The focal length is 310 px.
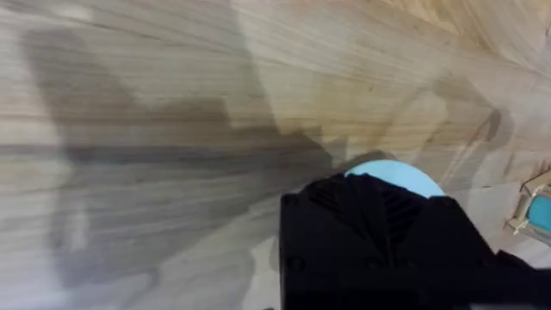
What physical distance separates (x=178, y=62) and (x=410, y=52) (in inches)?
6.19

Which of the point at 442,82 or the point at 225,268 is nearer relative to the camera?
the point at 225,268

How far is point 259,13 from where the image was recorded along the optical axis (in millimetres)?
142

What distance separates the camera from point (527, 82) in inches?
13.20

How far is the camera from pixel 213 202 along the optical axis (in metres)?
0.169

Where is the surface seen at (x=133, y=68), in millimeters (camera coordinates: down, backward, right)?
(-35, -123, -54)

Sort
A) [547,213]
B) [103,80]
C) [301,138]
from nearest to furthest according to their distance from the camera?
[103,80] → [301,138] → [547,213]

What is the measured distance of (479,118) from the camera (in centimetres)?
30.4

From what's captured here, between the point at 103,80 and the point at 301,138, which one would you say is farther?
the point at 301,138

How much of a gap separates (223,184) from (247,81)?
5.6 cm

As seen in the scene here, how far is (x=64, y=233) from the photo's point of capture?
133 mm

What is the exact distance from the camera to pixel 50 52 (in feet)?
0.350

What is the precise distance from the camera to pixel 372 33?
18.6cm

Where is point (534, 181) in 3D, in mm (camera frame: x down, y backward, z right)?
(34, -465, 387)

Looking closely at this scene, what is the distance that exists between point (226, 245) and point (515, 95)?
33.9cm

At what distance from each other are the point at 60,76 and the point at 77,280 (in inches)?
3.66

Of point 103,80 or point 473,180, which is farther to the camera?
point 473,180

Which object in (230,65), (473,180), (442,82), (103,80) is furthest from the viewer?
(473,180)

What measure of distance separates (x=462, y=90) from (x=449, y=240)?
183 millimetres

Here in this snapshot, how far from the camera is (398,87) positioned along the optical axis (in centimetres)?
21.8

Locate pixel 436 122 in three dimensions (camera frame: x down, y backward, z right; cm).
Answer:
(-3.0, -26.5, 13.8)

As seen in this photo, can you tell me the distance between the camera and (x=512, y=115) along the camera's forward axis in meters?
0.347

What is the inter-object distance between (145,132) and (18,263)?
0.073 metres
